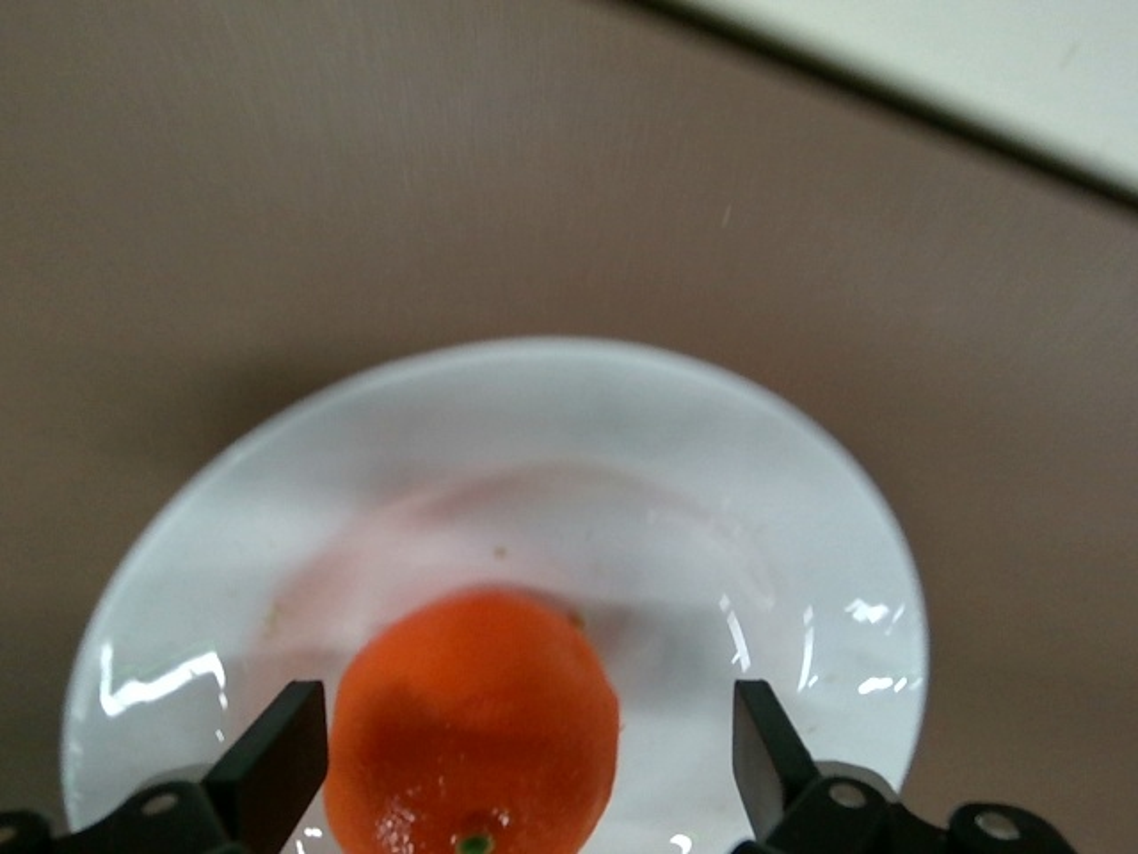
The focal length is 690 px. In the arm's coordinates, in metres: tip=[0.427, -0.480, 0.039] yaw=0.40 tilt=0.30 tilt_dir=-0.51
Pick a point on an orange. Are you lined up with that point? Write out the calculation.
Orange: pixel (475, 721)
Spot straight below the gripper: (531, 695)
Error right in the image ≈ -0.014 m
Error up in the image ≈ 0.000 m
Image right, in the arm's axes = (cos(yaw), sin(yaw)) = (cos(0.40), sin(0.40)) = (0.921, 0.389)
Image up, in the arm's axes = (-sin(yaw), cos(yaw)) = (-0.389, 0.921)
Move = error right × image right + error up × image up = -0.014 × (0.921, 0.389) + 0.000 × (-0.389, 0.921) = (-0.013, -0.005) m
Target = tip + move = (0.427, -0.480) + (-0.013, -0.005) = (0.414, -0.485) m
Length of the move = √((-0.013)² + (-0.005)²) = 0.014 m
Lined up (within 0.02 m)? 0.014 < 0.02, so yes
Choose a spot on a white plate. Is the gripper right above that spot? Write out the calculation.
White plate: pixel (630, 481)
Spot straight below the gripper: (531, 695)
Error right in the image ≈ 0.033 m
Error up in the image ≈ 0.038 m
Image right, in the arm's axes = (cos(yaw), sin(yaw)) = (cos(0.40), sin(0.40)) = (0.921, 0.389)
Image up, in the arm's axes = (-sin(yaw), cos(yaw)) = (-0.389, 0.921)
Move = error right × image right + error up × image up = 0.033 × (0.921, 0.389) + 0.038 × (-0.389, 0.921) = (0.016, 0.048) m
Target = tip + move = (0.427, -0.480) + (0.016, 0.048) = (0.443, -0.432) m
Length of the move = √(0.016² + 0.048²) = 0.051 m
Lined up (within 0.02 m)? 0.051 ≥ 0.02, so no
